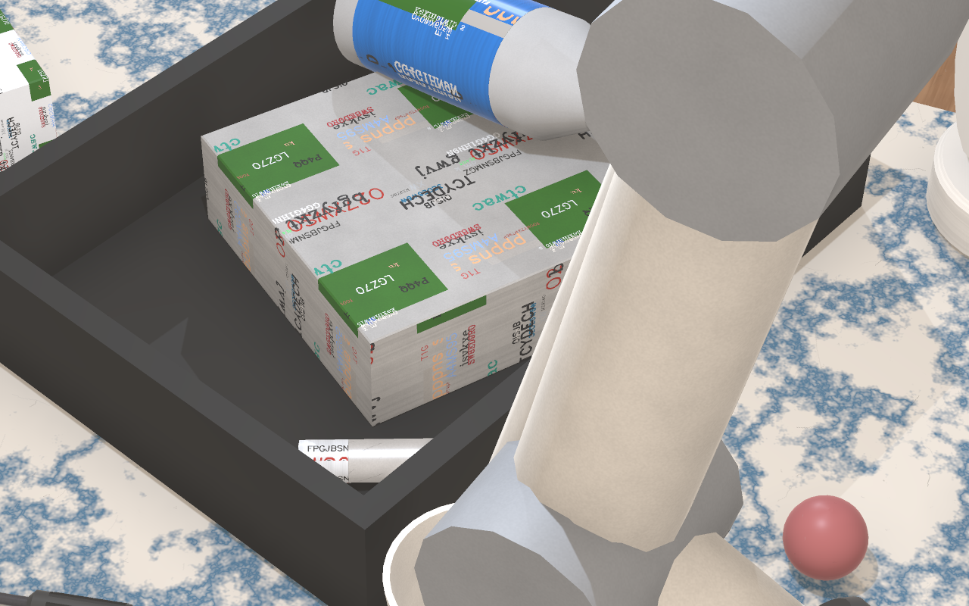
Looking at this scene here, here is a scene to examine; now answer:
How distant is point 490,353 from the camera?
112.3cm

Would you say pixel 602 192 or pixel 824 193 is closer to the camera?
pixel 824 193

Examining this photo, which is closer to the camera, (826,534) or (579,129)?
(826,534)

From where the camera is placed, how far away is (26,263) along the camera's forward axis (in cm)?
108.4

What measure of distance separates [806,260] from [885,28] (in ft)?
2.40

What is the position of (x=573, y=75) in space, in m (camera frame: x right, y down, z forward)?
(0.045, -0.115, 1.125)

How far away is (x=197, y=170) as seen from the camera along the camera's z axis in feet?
4.05

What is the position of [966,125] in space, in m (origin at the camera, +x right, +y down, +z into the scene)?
(0.257, -0.095, 1.184)

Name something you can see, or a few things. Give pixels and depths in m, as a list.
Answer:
- ball (825, 538): 1.020 m

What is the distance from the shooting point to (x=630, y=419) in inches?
21.84

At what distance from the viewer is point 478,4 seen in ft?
3.80

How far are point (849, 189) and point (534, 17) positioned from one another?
0.673 feet

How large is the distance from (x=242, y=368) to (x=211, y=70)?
0.17m

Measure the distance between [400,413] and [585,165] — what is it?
16.6 cm

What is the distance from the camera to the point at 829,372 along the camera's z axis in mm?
1145

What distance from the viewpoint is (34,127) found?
1.23m

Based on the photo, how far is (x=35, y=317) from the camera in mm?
1081

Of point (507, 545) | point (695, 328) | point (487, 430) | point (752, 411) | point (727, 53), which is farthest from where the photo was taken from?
point (752, 411)
